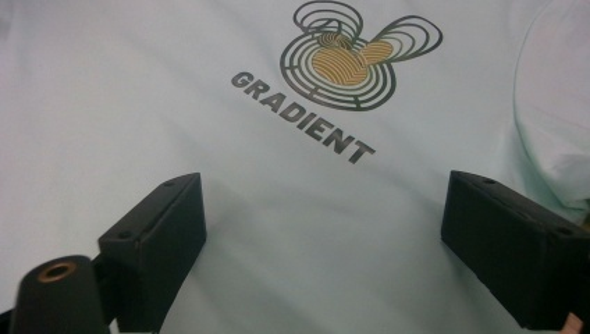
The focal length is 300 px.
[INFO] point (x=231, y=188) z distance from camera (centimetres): 9.8
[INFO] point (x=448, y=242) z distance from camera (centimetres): 8.5
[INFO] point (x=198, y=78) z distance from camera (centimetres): 13.1
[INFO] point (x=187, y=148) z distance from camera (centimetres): 11.4
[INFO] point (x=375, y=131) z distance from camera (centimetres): 11.9
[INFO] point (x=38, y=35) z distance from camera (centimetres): 14.3
